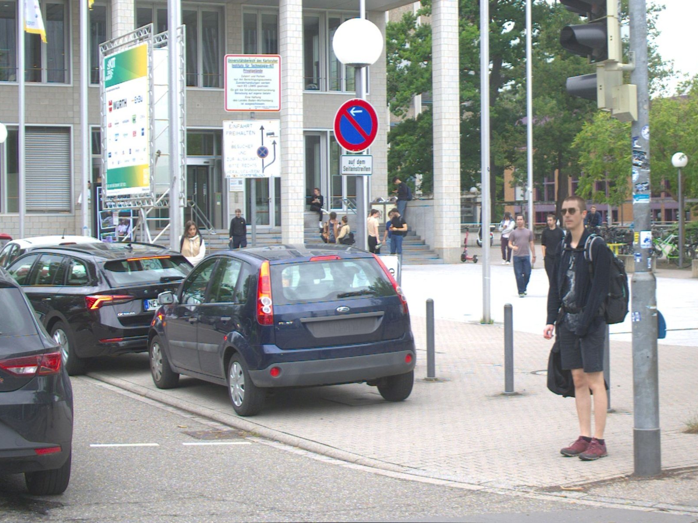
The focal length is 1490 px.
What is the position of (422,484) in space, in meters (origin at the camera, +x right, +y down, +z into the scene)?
(0.48, 1.44, 9.67)

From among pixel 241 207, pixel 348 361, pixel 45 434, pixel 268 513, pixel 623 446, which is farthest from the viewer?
pixel 241 207

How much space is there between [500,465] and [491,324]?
14.9 m

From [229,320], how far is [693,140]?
33748mm

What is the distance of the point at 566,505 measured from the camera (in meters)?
8.90

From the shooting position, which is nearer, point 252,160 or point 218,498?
point 218,498

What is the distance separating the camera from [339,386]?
12.8 meters

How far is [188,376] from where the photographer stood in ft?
50.3

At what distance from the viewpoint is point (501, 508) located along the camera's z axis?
8693 millimetres

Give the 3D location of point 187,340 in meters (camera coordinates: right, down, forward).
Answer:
(-1.59, 0.78, 14.72)

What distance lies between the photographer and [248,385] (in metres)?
13.2

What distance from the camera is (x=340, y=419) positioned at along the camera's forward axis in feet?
42.1

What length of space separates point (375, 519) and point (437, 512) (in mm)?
379

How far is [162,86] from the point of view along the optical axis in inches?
1164

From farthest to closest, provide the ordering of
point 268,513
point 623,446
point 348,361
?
point 348,361 > point 623,446 > point 268,513

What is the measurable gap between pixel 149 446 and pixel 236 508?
3147 millimetres

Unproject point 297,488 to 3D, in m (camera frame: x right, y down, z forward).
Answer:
(-0.33, 1.43, 9.48)

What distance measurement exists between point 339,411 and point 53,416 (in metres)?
5.50

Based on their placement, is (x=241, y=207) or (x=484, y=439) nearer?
(x=484, y=439)

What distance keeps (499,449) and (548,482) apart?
138 centimetres

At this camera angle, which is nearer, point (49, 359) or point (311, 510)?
point (49, 359)

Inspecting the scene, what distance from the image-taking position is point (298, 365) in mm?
12723

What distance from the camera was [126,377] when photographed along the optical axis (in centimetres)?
1677
